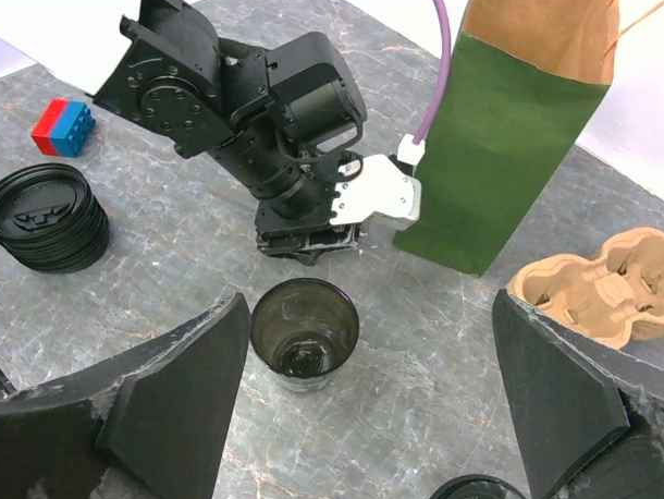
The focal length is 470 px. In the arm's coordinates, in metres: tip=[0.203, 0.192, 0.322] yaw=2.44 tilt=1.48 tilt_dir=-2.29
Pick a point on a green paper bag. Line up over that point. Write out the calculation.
Green paper bag: pixel (526, 92)
Spot straight below the gripper: (329, 471)
Error right in the picture ≈ 0.119 m
Error up in the picture ≈ 0.213 m
Picture right, in the arm's axes = (cos(yaw), sin(yaw)) = (cos(2.44), sin(2.44)) = (-0.764, 0.645)
Picture up, in the arm's axes = (-sin(yaw), cos(yaw)) = (-0.645, -0.764)
Move = error right × picture right + error up × picture up = 0.119 × (-0.764, 0.645) + 0.213 × (-0.645, -0.764) = (-0.228, -0.086) m
Goal = tip + move = (0.203, 0.192) + (-0.228, -0.086) = (-0.025, 0.106) m
Length of the move = √((-0.228)² + (-0.086)²) = 0.244 m
Lined up already (within 0.02 m)? 0.244 ≥ 0.02, so no
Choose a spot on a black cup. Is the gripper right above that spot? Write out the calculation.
Black cup: pixel (305, 315)
Spot straight below the gripper: (329, 471)
Error right in the picture ≈ -0.031 m
Error up in the picture ≈ 0.130 m
Picture right, in the arm's axes = (cos(yaw), sin(yaw)) = (cos(2.44), sin(2.44)) = (-0.764, 0.645)
Picture up, in the arm's axes = (-sin(yaw), cos(yaw)) = (-0.645, -0.764)
Move = error right × picture right + error up × picture up = -0.031 × (-0.764, 0.645) + 0.130 × (-0.645, -0.764) = (-0.060, -0.119) m
Goal = tip + move = (0.203, 0.192) + (-0.060, -0.119) = (0.143, 0.073) m
Length of the move = √((-0.060)² + (-0.119)²) = 0.133 m
Lined up (within 0.02 m)? 0.133 ≥ 0.02, so no
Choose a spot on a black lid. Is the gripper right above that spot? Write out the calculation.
Black lid: pixel (42, 215)
Spot straight below the gripper: (329, 471)
Error right in the picture ≈ -0.284 m
Error up in the picture ≈ 0.205 m
Picture right, in the arm's axes = (cos(yaw), sin(yaw)) = (cos(2.44), sin(2.44)) = (-0.764, 0.645)
Picture up, in the arm's axes = (-sin(yaw), cos(yaw)) = (-0.645, -0.764)
Move = error right × picture right + error up × picture up = -0.284 × (-0.764, 0.645) + 0.205 × (-0.645, -0.764) = (0.085, -0.340) m
Goal = tip + move = (0.203, 0.192) + (0.085, -0.340) = (0.288, -0.148) m
Length of the move = √(0.085² + (-0.340)²) = 0.350 m
Lined up (within 0.02 m)? 0.350 ≥ 0.02, so no
